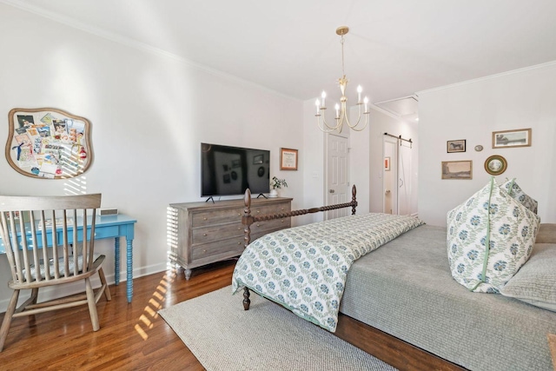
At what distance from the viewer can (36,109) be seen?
7.20ft

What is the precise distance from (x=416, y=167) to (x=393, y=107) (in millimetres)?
2681

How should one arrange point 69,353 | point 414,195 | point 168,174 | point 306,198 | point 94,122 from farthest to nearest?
point 414,195 → point 306,198 → point 168,174 → point 94,122 → point 69,353

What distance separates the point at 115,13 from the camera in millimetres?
2244

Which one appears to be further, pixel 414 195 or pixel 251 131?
pixel 414 195

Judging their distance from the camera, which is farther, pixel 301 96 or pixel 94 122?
pixel 301 96

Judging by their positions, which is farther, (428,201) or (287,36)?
(428,201)

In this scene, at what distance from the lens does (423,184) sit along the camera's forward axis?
14.0ft

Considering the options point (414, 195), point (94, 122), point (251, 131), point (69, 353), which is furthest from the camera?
point (414, 195)

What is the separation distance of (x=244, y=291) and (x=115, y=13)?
2766mm

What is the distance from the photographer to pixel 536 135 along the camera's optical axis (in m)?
3.32

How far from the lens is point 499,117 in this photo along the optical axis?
3.58 metres

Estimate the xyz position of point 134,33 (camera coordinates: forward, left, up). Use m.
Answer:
(2.56, 1.51, 1.60)

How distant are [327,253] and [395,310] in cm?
45

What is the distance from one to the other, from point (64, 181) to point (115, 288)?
1.17 metres

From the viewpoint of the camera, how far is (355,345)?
138 centimetres

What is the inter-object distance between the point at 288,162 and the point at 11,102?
3469 millimetres

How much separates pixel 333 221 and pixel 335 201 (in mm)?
2732

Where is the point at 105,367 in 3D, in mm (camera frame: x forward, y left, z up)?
(1464, 1035, -1095)

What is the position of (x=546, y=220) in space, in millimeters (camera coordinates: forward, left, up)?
(3307, -3634, -471)

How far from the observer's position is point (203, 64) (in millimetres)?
3225

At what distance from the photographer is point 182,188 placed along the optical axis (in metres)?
3.13

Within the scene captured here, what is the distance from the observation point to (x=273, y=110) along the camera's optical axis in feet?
13.8
